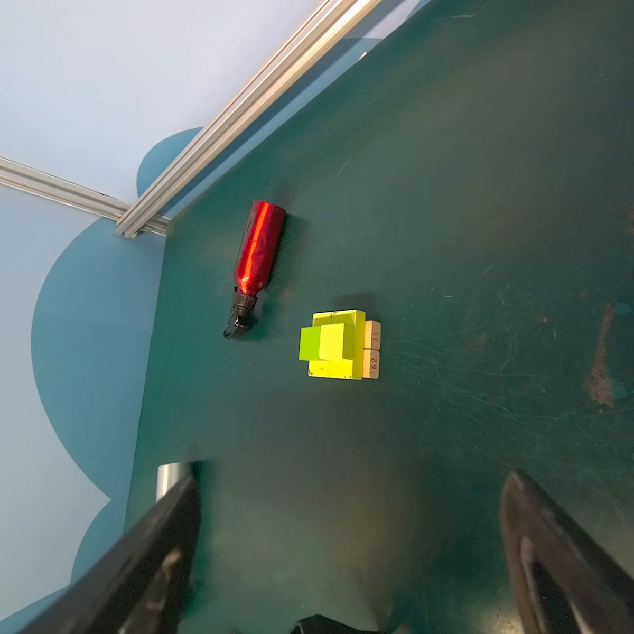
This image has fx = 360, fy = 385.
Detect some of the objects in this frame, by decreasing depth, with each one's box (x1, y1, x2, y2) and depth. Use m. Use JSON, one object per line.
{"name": "red metal bottle", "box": [223, 201, 286, 338], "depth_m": 0.469}
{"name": "yellow-green block", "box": [299, 327, 321, 361], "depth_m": 0.348}
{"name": "wooden block", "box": [363, 321, 381, 350], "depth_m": 0.338}
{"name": "wooden block", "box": [362, 349, 380, 379], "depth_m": 0.332}
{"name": "yellow-green block", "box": [316, 323, 352, 361], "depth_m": 0.325}

